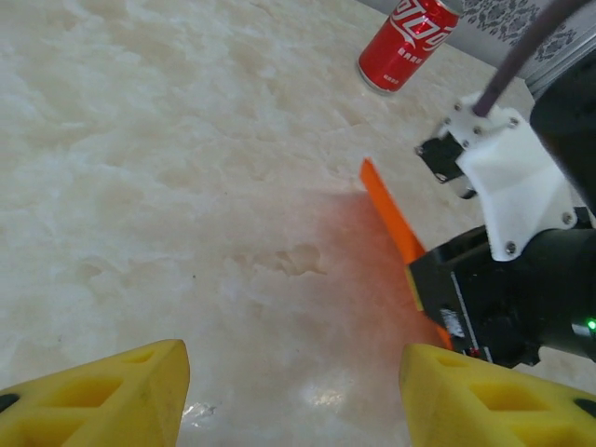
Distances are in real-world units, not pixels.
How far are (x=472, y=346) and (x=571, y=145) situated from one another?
11.5cm

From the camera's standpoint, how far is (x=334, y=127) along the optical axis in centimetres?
38.7

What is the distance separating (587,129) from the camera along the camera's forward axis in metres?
0.090

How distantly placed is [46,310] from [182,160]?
0.449ft

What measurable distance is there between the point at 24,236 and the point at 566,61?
926 millimetres

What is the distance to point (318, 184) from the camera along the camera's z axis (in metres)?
0.338

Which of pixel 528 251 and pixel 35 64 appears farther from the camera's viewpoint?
pixel 35 64

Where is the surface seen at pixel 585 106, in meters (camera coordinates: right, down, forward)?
(0.077, -0.032, 0.095)

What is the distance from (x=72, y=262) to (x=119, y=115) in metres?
0.120

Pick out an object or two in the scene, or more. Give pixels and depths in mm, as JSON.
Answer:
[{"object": "red soda can", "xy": [407, 42], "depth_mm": 397}]

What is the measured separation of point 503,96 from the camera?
2.141ft

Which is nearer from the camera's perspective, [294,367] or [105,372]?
[105,372]

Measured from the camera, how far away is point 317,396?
0.818ft

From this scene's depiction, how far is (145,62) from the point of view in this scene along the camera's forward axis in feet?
1.007

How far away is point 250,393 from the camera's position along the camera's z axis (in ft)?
0.754

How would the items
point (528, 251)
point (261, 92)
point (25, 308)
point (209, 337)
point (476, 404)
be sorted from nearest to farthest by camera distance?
point (476, 404), point (528, 251), point (25, 308), point (209, 337), point (261, 92)

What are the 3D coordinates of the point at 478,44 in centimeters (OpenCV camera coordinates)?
(34.4, -33.7, 67.0)

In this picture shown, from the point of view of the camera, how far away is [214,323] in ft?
0.784
